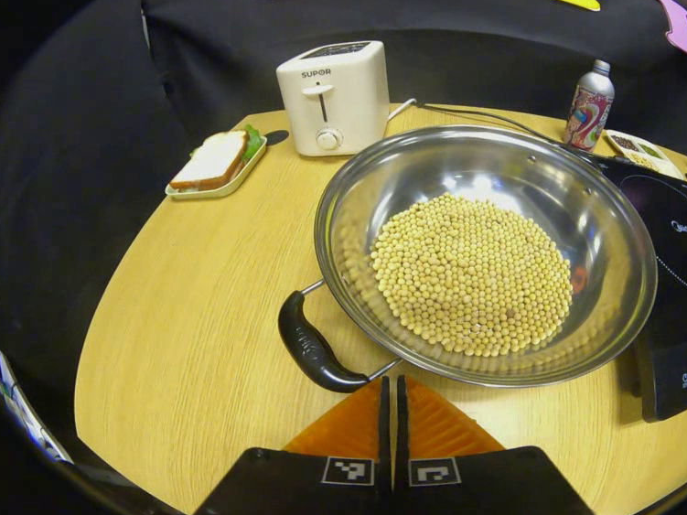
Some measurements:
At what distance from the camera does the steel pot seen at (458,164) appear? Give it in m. About 0.258 meters.
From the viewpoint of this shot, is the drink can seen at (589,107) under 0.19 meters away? Nope.
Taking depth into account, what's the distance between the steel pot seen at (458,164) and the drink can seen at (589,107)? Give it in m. About 0.274 meters.
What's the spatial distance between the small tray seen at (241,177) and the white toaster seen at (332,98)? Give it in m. About 0.166 meters.
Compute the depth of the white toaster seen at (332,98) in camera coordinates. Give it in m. About 0.296 meters.
